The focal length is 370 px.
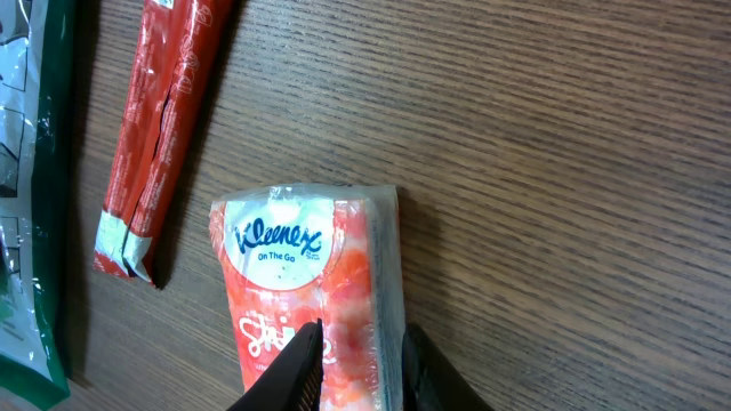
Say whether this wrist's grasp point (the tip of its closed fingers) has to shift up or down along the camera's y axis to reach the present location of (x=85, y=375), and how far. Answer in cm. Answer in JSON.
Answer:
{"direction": "down", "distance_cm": 5.8}

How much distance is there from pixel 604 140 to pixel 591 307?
1.82 inches

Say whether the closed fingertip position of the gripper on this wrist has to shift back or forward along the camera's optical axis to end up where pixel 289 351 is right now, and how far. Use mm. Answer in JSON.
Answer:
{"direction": "back", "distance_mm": 19}

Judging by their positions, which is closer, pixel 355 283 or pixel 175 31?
pixel 355 283

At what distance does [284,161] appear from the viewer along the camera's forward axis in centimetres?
12.8

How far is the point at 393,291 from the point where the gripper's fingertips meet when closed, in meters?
0.020

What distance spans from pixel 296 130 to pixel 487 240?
0.070m

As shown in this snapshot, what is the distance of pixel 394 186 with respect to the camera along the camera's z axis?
0.378 ft

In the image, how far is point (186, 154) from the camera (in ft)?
0.469

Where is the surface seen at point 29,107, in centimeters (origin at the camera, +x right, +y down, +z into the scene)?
(-13.3, -3.9, 14.7)

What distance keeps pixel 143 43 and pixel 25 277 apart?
0.416ft

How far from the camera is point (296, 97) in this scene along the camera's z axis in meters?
0.122

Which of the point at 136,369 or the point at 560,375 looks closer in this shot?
the point at 560,375

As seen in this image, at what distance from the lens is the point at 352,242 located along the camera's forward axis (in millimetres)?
94

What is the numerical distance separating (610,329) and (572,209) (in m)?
0.036

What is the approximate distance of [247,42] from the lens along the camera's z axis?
12.4 centimetres

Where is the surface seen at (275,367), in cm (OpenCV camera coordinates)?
(-1.6, 3.0, 6.8)

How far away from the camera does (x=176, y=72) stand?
0.125m

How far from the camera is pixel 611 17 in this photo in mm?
89

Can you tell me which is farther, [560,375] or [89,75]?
[89,75]

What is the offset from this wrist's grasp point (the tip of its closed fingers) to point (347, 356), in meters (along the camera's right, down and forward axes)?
(-0.004, 0.006, 0.004)

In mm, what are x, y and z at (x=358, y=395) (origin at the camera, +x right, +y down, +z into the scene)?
(-1, 52, 100)

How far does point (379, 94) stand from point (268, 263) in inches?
2.33

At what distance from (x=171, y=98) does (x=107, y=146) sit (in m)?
0.054

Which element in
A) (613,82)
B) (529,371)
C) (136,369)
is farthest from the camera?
(136,369)

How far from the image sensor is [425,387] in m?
0.064

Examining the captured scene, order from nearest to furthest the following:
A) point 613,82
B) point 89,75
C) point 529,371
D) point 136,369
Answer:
point 613,82
point 529,371
point 89,75
point 136,369
